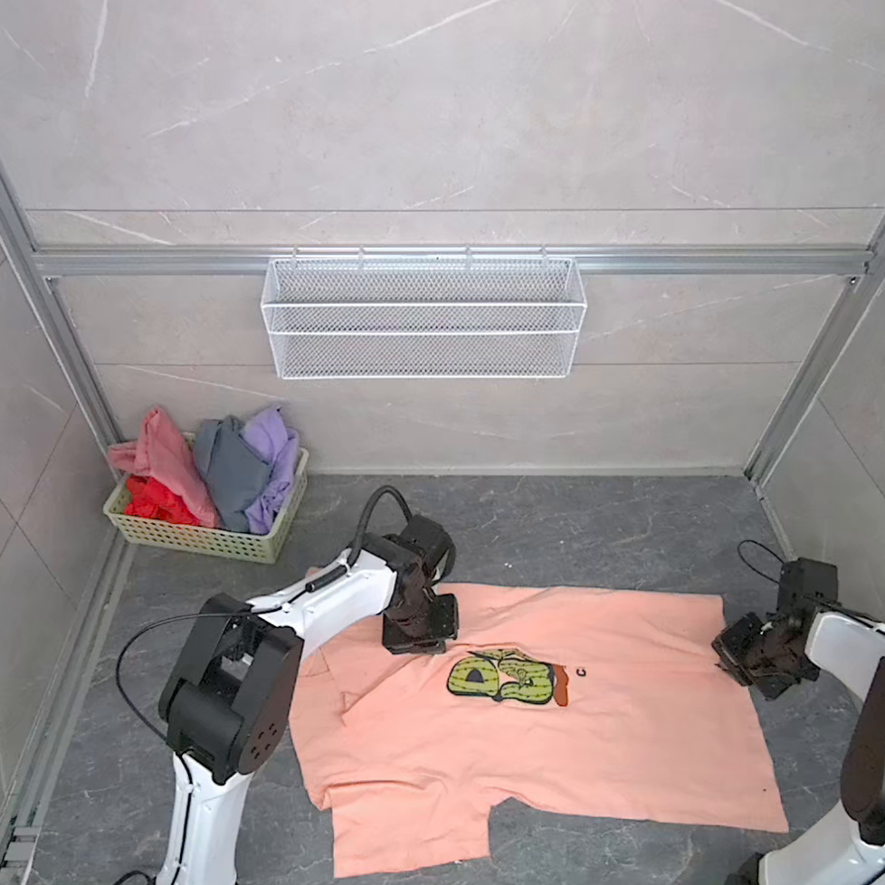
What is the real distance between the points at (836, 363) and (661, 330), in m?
0.293
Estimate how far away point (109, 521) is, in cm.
107.9
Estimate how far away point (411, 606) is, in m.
0.768
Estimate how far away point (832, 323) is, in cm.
101.4
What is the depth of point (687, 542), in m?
1.135
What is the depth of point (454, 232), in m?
0.917
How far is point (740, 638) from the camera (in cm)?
86.9
